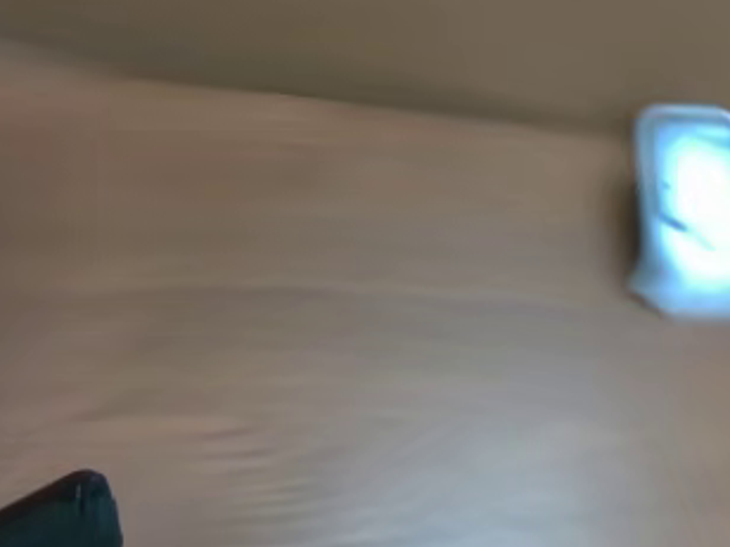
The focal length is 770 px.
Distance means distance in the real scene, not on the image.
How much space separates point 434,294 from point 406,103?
0.172 m

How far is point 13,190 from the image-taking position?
1.845 feet

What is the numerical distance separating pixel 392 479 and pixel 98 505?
40.6 centimetres

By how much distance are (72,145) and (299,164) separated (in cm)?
15.6

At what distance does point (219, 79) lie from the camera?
619 mm

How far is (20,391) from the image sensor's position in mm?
501

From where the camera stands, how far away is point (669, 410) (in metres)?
0.517

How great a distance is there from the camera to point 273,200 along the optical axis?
57.3 cm

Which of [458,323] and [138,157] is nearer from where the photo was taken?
[458,323]

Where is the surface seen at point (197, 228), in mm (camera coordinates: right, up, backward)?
(-111, 32, -558)

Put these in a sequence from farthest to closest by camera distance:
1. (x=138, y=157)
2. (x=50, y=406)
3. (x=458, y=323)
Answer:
(x=138, y=157), (x=458, y=323), (x=50, y=406)

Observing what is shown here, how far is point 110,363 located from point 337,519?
17.0 cm

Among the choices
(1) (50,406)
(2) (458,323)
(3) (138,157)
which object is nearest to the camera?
(1) (50,406)

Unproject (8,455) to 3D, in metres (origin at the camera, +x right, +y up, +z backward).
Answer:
(-0.198, -0.103, -0.484)

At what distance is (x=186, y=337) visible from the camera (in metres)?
0.522

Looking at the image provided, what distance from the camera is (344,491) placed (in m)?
0.482

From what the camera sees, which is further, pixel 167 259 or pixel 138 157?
pixel 138 157

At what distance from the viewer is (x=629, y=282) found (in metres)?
0.560

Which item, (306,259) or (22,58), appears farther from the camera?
(22,58)

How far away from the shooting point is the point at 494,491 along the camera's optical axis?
1.594 ft

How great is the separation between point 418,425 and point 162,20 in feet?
1.168

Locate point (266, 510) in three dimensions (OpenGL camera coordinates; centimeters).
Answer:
(-5.5, -13.9, -47.6)

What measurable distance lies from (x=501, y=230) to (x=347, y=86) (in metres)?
0.173
